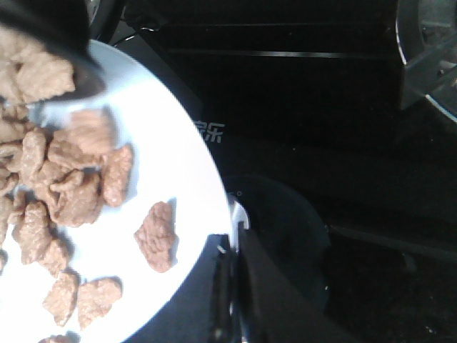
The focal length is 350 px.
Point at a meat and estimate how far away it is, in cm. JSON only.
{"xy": [156, 236], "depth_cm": 13.1}
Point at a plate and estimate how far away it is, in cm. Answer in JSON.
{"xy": [173, 171], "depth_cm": 12.9}
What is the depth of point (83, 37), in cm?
10.0
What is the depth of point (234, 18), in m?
0.280
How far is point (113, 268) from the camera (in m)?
0.142
